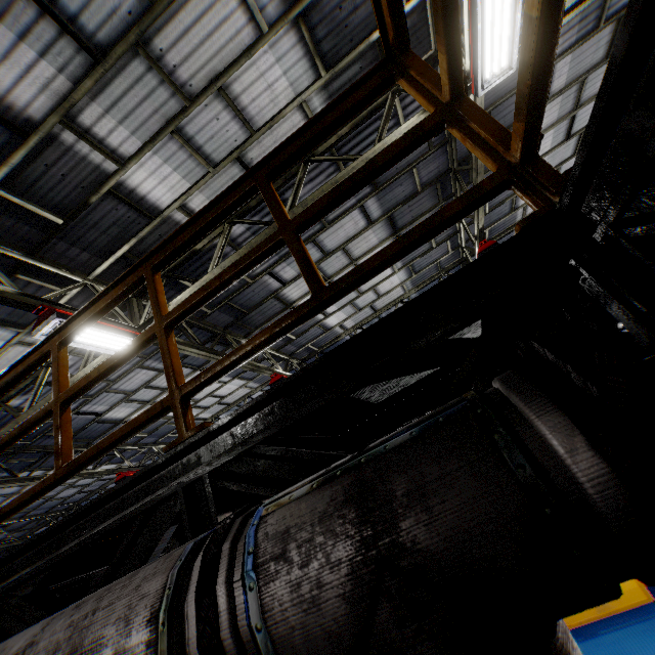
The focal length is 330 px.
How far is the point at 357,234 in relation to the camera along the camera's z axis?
864 cm

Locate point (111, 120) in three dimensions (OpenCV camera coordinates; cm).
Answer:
(-302, -289, 457)

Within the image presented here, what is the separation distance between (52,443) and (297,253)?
545 inches

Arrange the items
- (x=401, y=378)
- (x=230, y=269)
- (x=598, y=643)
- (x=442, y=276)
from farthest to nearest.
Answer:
(x=442, y=276) > (x=598, y=643) > (x=401, y=378) > (x=230, y=269)

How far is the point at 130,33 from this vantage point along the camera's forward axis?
391 cm

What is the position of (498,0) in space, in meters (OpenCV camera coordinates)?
(2.05, -3.90, 3.91)

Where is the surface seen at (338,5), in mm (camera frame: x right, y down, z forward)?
(150, -4484, 4562)

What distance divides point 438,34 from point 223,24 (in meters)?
4.38

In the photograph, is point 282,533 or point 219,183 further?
point 219,183

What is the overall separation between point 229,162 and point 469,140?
516cm

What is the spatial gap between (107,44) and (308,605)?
579cm

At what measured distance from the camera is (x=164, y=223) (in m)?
6.18

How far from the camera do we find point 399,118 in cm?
632

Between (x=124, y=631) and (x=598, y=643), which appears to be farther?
(x=598, y=643)

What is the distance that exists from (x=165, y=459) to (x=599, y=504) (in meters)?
1.79

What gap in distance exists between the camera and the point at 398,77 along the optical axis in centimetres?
182

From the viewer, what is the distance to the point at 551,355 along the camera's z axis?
712 millimetres

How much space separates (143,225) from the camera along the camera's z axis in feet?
19.8

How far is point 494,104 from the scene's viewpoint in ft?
22.9

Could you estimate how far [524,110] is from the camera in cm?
112

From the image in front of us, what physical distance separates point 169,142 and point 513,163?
5.40 metres

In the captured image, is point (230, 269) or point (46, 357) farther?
point (46, 357)

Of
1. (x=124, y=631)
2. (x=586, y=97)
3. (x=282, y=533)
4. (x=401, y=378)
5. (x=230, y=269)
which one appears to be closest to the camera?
(x=282, y=533)
